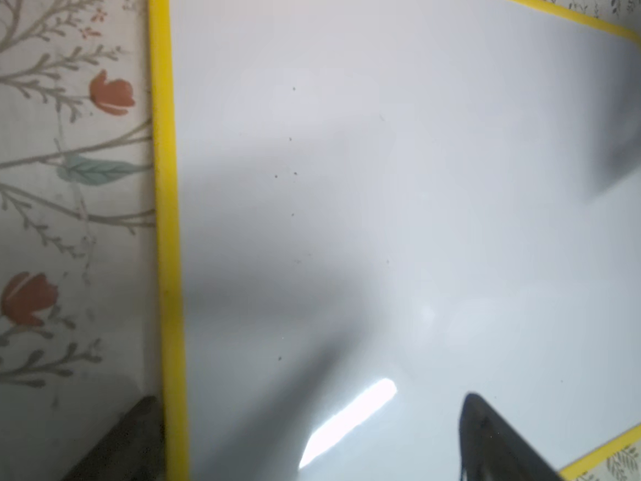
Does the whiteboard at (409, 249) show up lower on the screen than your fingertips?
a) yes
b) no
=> b
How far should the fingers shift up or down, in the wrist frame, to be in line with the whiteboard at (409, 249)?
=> 1.1 centimetres up.
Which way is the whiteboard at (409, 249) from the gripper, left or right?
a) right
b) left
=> a
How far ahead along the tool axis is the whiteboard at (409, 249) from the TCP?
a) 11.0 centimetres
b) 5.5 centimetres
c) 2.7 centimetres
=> b
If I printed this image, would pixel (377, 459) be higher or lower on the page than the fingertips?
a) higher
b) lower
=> b
